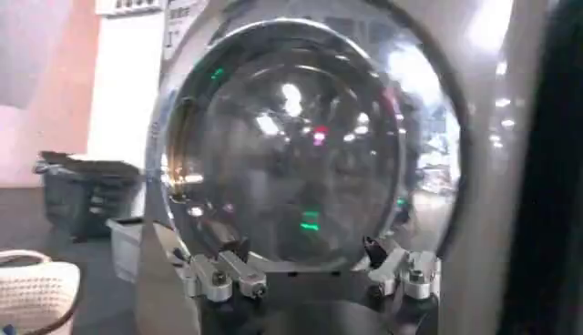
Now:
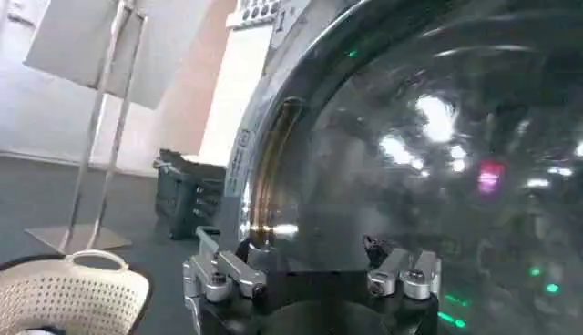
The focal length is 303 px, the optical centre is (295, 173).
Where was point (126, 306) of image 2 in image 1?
[54, 294]
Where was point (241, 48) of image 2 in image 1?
[119, 38]
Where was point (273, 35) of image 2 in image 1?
[164, 49]
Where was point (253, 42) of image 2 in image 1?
[132, 31]
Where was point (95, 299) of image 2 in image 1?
[18, 295]
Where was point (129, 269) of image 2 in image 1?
[51, 260]
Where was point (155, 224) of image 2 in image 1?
[49, 231]
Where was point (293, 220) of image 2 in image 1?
[199, 182]
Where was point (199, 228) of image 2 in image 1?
[110, 220]
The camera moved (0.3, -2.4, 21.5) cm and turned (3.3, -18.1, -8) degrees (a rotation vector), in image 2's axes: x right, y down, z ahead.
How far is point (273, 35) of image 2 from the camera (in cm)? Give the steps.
Same point in image 1: (164, 49)
Lens distortion: small
Without the rotation = (164, 49) rotated by (-3.3, 18.1, 8) degrees = (284, 68)
Disparity in y = 68 - 35 = 33 px
Pixels from centre = 68 - 173 = -105 px
Depth = (focal length * move down - pixels from centre * move ahead) / disparity = (303 * (-2.4) - (-105) * 21.5) / 33 = (-727.2 - (-2257.5)) / 33 = 1530.3 / 33 = 46.4 cm
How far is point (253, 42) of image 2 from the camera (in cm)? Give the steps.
Same point in image 1: (132, 31)
Lens distortion: small
Without the rotation = (132, 31) rotated by (-3.3, 18.1, 8) degrees = (260, 52)
Disparity in y = 52 - 42 = 10 px
Pixels from centre = 52 - 173 = -121 px
Depth = (focal length * move down - pixels from centre * move ahead) / disparity = (303 * (-2.4) - (-121) * 21.5) / 10 = (-727.2 - (-2601.5)) / 10 = 1874.3 / 10 = 187.4 cm
